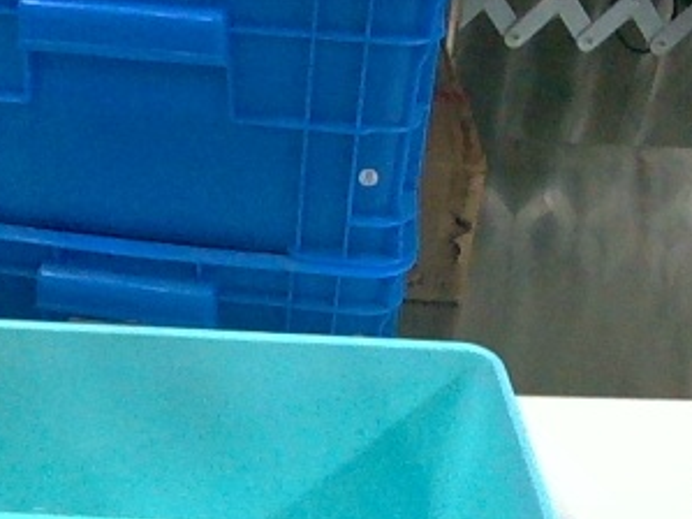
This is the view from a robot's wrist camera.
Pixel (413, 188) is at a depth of 52.3 centimeters.
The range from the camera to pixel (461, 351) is 36.9 centimeters.
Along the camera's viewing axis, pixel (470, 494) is 37.9 centimeters out.
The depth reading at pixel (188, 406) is 37.7 centimeters.
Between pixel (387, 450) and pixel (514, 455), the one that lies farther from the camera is pixel (387, 450).
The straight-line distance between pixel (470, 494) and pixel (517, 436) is 5.7 centimeters.
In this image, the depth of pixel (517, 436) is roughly 33.3 centimeters.
